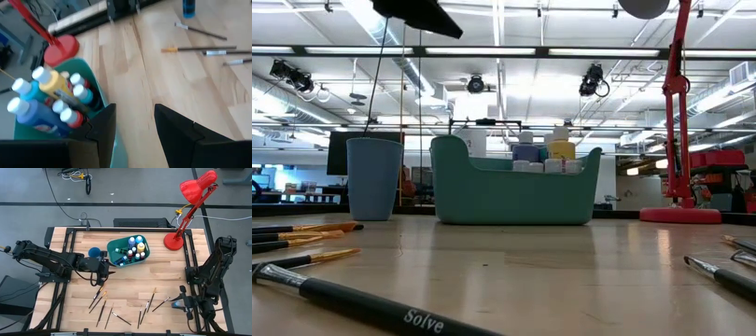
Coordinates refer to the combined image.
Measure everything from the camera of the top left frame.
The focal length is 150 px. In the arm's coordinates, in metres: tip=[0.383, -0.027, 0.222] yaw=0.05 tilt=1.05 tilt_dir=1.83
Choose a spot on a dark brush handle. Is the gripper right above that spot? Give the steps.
Dark brush handle: at (73, 101)
Going straight down, the gripper lands at: (172, 166)
Offset right in the picture ≈ -0.185 m
Offset up in the picture ≈ 0.131 m
Picture right, in the arm's axes = (cos(yaw), sin(yaw)) = (cos(0.05), sin(0.05)) = (0.999, 0.050)
Picture up, in the arm's axes = (-sin(yaw), cos(yaw)) = (-0.050, 0.999)
Move = offset right * picture right + offset up * picture up = -0.185 * (0.999, 0.050) + 0.131 * (-0.050, 0.999) = (-0.191, 0.122) m
Target = tip + move = (0.383, -0.027) + (-0.191, 0.122) = (0.192, 0.095) m
Length of the move = sqrt((-0.191)^2 + 0.122^2) = 0.227 m
Lined up (within 0.02 m)? 0.227 >= 0.02, so no
